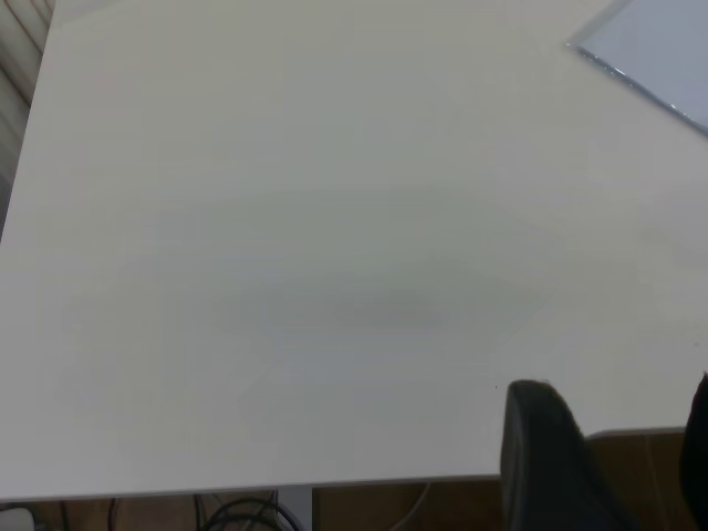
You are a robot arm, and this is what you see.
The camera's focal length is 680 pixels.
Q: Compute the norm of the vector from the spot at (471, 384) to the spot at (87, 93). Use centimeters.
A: 42.4 centimeters
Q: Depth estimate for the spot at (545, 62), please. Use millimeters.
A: 587 millimeters
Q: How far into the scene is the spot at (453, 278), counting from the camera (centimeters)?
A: 50.8 centimeters
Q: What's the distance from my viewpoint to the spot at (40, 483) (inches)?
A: 18.4 inches
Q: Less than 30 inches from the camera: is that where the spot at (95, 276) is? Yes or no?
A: yes
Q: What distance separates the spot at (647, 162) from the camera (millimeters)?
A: 538 millimeters
